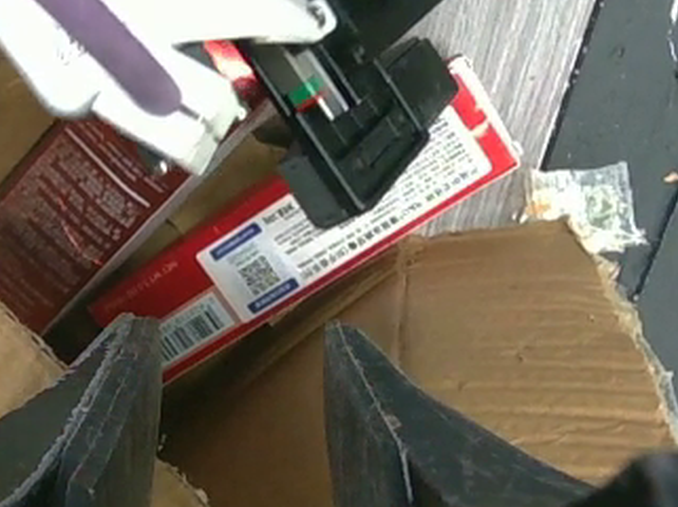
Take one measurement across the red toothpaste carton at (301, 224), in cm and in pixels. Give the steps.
Physical size ≈ 4.8 cm
Edges: (273, 179), (335, 277)
Size in pixels = √((335 - 273)² + (277 - 179)²) = 116 px
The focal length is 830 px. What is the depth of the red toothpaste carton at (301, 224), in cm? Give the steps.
Depth = focal length · physical size / size in pixels = 830 · 4.8 / 116 = 34.3 cm
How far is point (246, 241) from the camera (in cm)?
34.1
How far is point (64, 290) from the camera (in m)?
0.36
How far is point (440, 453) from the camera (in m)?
0.09
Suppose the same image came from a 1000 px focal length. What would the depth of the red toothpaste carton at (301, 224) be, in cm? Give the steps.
Depth = focal length · physical size / size in pixels = 1000 · 4.8 / 116 = 41.4 cm
